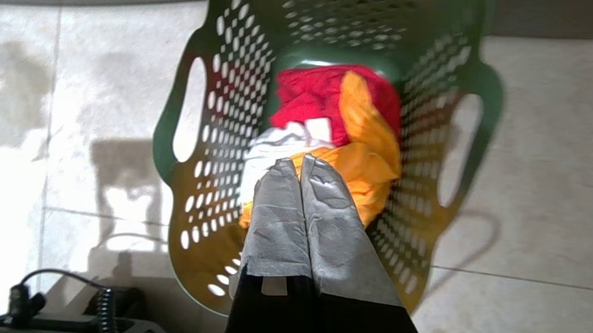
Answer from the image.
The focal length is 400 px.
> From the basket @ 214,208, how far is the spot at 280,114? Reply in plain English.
As the crow flies, the basket @ 214,208 to the spot at 280,114 is 17.8 cm.
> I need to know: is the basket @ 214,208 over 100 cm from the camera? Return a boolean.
false
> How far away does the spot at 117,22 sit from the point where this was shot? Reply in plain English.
The range from the camera to the spot at 117,22 is 72.2 cm.
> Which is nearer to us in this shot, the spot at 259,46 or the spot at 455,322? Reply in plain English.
Between the spot at 259,46 and the spot at 455,322, the one closer to the camera is the spot at 259,46.
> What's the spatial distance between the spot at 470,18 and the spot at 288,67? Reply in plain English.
A straight line from the spot at 470,18 to the spot at 288,67 would be 32.3 cm long.
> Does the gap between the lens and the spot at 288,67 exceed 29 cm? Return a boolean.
true
